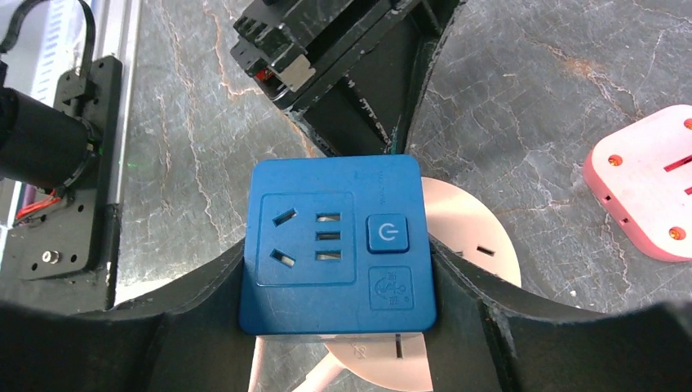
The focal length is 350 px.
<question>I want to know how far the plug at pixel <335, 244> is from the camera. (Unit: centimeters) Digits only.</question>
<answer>11.1</answer>
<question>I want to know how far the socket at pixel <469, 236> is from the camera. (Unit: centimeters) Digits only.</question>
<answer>17.3</answer>
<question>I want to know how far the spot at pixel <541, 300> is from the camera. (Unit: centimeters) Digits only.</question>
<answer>8.0</answer>
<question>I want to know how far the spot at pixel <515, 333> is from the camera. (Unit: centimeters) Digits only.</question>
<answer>6.1</answer>
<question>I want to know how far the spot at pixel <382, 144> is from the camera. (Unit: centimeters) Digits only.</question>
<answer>15.9</answer>
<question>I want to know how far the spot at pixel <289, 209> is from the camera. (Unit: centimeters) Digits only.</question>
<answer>11.7</answer>
